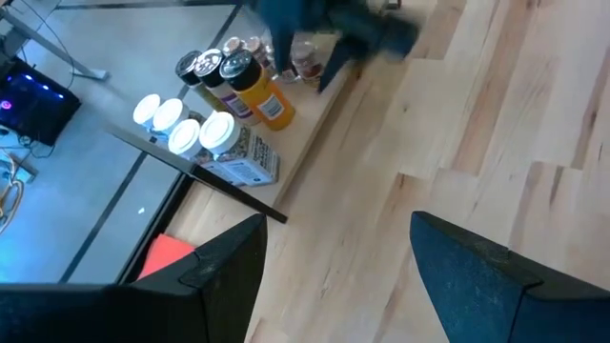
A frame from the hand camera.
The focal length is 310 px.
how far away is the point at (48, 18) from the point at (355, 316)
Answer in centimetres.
Straight line: 526.8 cm.
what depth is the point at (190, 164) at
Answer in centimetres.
Roughly 27.9 cm.
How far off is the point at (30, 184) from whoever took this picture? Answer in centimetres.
It's roughly 241.2 cm from the lens.
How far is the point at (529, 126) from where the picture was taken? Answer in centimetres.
I'd say 34.8 cm.
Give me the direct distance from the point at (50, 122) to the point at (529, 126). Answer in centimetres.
Around 324.3 cm.
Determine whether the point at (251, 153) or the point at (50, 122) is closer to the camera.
The point at (251, 153) sits closer.
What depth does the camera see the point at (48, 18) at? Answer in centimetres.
384.7 cm from the camera.
